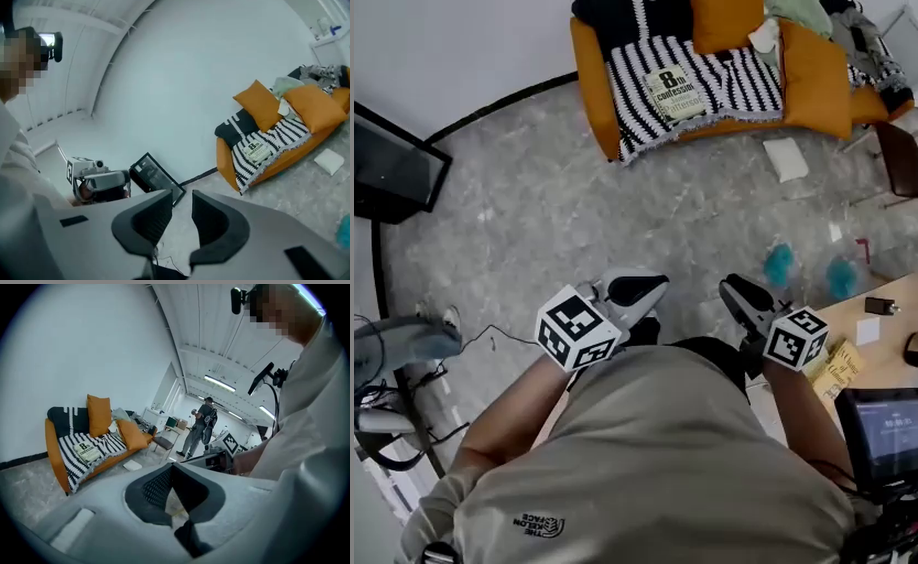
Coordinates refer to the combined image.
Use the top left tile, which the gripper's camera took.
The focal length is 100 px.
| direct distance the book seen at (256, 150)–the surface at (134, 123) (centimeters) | 180 |
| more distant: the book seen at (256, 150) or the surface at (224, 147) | surface at (224, 147) |
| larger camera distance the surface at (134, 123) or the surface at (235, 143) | surface at (134, 123) |
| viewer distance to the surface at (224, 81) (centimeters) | 101 |
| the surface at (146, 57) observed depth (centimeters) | 124 |
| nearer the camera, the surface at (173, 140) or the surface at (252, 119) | surface at (252, 119) |
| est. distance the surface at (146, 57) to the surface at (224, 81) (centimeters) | 121 |
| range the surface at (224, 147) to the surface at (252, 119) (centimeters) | 48 |
